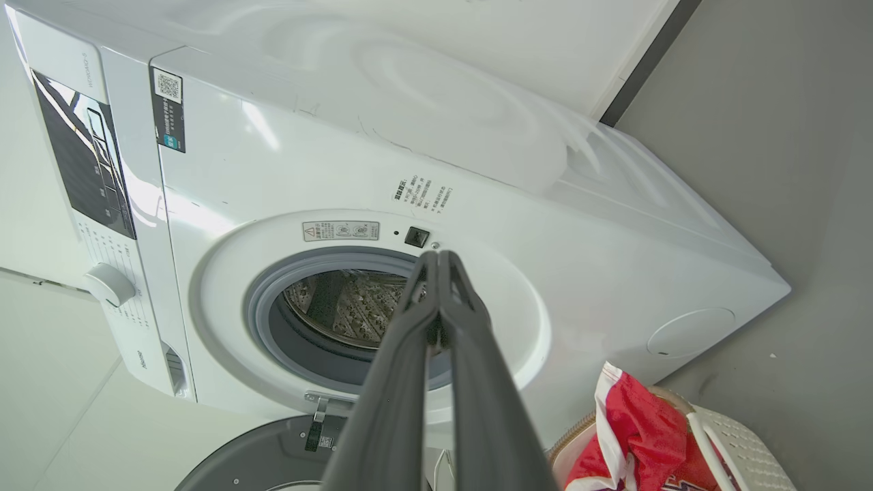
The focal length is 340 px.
The white dial: how wide in cm?
5.4 centimetres
The white dial or the black control panel: which one is nearer the camera?
The black control panel
